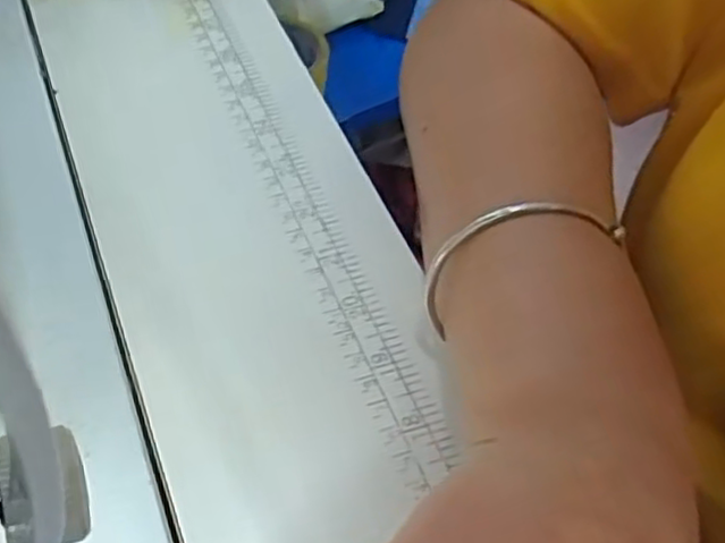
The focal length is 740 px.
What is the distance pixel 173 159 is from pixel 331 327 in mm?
106

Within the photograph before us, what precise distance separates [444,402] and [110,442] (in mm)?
118

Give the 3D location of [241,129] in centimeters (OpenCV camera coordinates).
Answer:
(-5.7, -6.5, 33.6)

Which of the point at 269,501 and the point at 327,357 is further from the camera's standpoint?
the point at 327,357

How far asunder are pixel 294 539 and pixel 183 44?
0.802 feet

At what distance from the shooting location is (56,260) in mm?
283

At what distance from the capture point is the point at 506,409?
210mm

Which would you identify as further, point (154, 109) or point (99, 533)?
point (154, 109)

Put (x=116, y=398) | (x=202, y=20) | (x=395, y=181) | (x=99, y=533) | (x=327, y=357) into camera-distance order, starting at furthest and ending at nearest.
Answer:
(x=395, y=181) → (x=202, y=20) → (x=327, y=357) → (x=116, y=398) → (x=99, y=533)

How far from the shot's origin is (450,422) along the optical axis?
0.27 m

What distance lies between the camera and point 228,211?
1.022 ft

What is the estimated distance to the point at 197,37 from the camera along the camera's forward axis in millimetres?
367

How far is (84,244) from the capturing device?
0.960 feet

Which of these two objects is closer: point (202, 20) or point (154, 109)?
point (154, 109)

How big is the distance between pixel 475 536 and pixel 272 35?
28.2cm

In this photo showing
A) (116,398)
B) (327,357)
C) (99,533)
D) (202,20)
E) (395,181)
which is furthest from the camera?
(395,181)

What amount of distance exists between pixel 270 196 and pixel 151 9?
5.46 inches

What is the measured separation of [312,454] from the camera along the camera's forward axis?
0.847ft

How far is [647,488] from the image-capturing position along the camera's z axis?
0.653ft

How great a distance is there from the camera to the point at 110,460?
0.783ft

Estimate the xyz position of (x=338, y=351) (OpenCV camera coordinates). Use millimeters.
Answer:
(-10, 30, 281)

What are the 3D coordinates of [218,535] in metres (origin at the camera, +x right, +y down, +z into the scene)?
(-0.047, 0.086, 0.236)

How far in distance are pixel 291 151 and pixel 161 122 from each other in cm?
6.1
